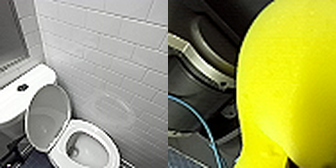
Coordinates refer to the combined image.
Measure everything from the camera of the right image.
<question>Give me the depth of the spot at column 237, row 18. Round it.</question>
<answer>~25 centimeters.</answer>
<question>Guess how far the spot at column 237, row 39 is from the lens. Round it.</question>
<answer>~25 centimeters.</answer>
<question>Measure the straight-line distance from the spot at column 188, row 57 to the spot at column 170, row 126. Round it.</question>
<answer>~13 centimeters.</answer>
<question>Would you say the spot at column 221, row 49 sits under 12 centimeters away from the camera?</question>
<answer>Nope.</answer>
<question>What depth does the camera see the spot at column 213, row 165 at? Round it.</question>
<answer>~40 centimeters.</answer>
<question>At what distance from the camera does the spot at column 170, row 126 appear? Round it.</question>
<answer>~29 centimeters.</answer>
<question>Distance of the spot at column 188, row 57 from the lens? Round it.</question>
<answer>~22 centimeters.</answer>
